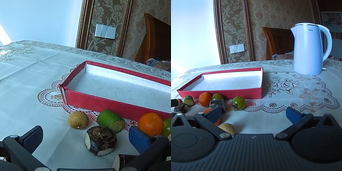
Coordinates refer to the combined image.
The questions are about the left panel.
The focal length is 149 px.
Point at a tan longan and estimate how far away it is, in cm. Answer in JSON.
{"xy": [78, 120], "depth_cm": 20.3}
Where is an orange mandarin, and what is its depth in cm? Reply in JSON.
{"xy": [150, 124], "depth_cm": 20.9}
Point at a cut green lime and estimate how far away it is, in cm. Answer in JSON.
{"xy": [110, 120], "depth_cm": 20.6}
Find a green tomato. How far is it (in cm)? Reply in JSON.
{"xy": [169, 127], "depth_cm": 21.3}
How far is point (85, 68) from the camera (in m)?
0.416
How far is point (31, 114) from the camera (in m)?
0.224
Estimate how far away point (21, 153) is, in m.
0.071
